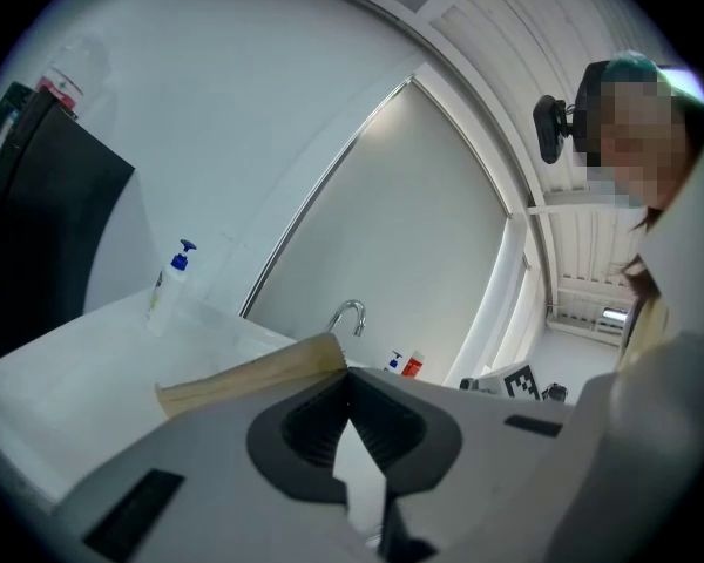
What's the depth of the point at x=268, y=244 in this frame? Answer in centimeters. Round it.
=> Approx. 47 centimeters
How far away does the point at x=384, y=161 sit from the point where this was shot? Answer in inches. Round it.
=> Approx. 31 inches
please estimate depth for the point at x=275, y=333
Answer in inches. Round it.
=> Approx. 20 inches
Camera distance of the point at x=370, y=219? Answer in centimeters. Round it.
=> Approx. 79 centimeters
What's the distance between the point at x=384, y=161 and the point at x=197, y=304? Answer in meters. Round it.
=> Approx. 0.98 meters
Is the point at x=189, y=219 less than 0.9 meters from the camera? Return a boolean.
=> True
